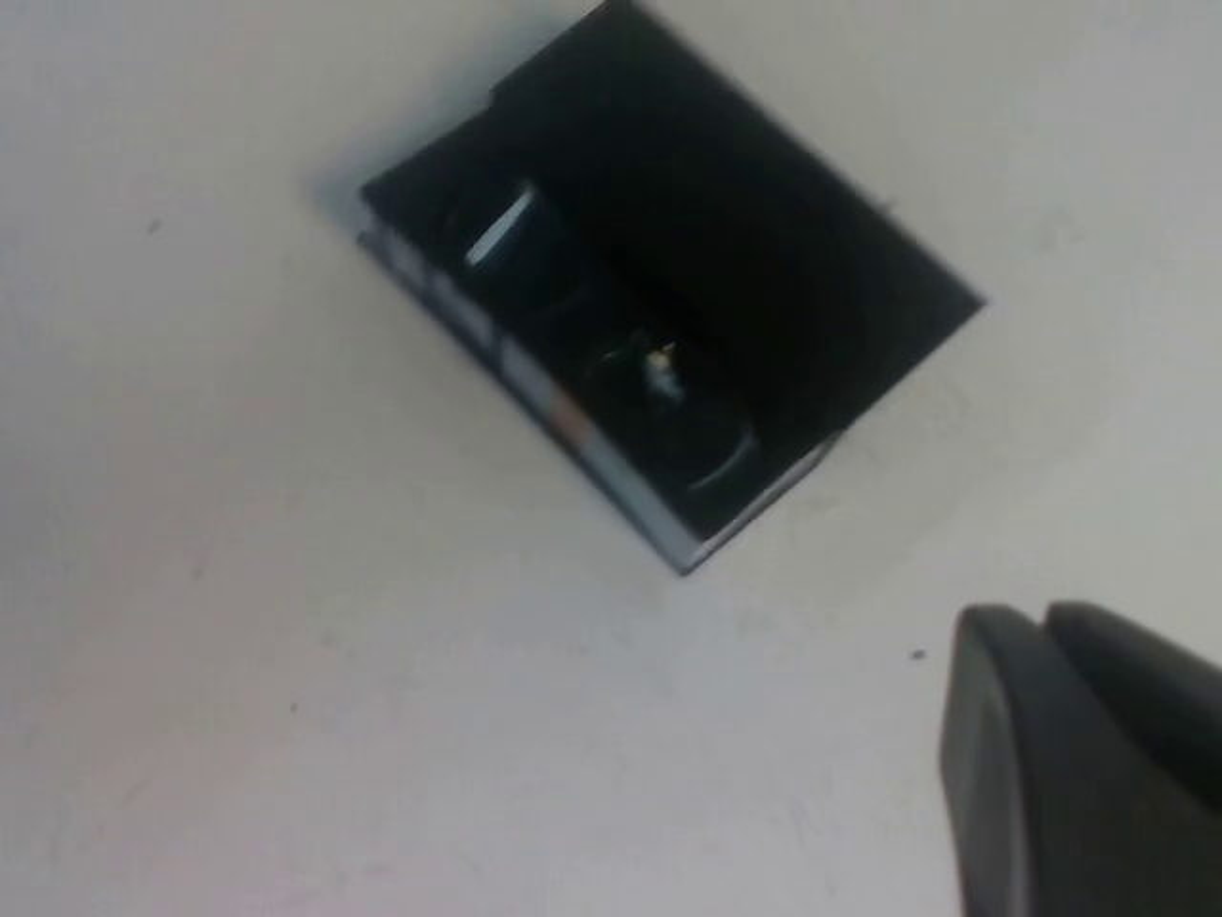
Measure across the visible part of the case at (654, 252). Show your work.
True span ≈ 16.7 cm
Edge pixels: (495, 86), (834, 441)
Apparent span = √((834 − 495)² + (441 − 86)²) = 491 px
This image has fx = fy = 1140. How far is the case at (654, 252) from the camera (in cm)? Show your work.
Distance = focal length × true span / apparent span = 1140 × 16.7 / 491 = 38.8 cm
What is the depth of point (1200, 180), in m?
0.46
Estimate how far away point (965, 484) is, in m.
0.40
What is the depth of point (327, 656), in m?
0.36
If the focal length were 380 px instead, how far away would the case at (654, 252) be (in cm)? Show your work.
Distance = focal length × true span / apparent span = 380 × 16.7 / 491 = 12.9 cm
